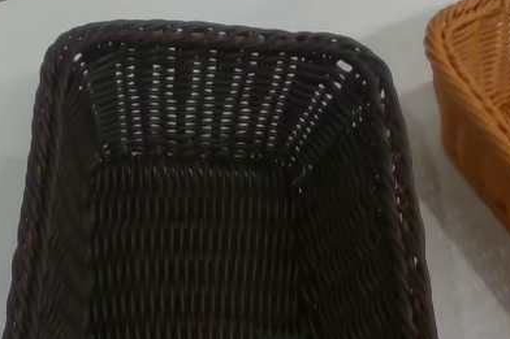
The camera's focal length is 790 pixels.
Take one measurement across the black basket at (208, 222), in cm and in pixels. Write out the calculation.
True size ≈ 21.3 cm
Opposite edges: (12, 270), (427, 270)
Apparent size = 427 - 12 = 415 px
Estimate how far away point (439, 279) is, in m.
0.523
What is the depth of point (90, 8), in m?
0.632
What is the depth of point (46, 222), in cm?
43.0
